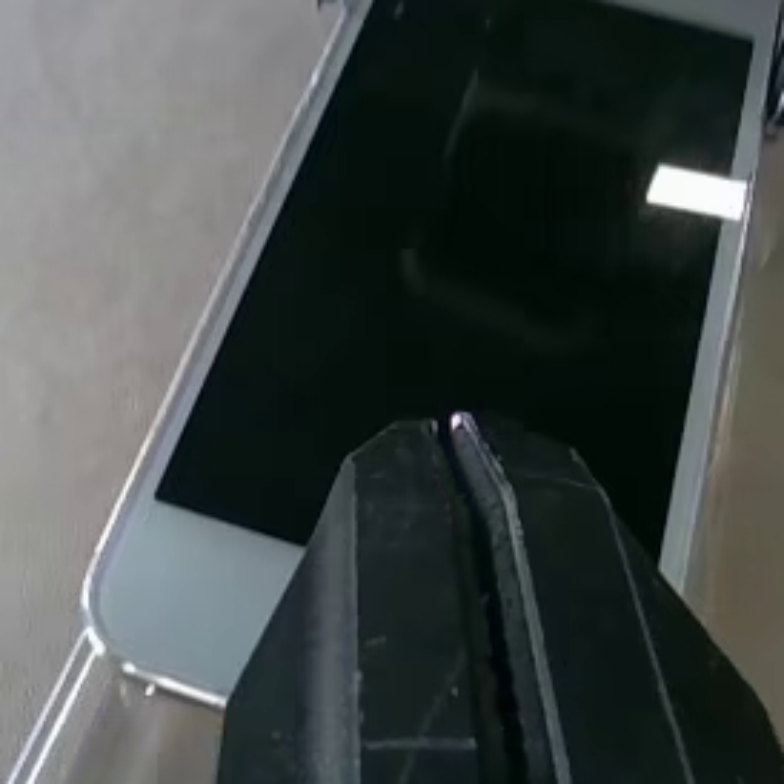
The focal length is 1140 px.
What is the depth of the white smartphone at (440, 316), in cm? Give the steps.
True span ≈ 5.6 cm
Edge pixels: (244, 230), (713, 436)
Apparent span = sqrt((713 - 244)^2 + (436 - 230)^2) = 512 px
Distance = focal length * true span / apparent span = 1140 * 5.6 / 512 = 12.5 cm
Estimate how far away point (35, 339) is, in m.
0.14
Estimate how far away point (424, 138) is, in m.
0.13
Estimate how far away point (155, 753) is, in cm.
10.8
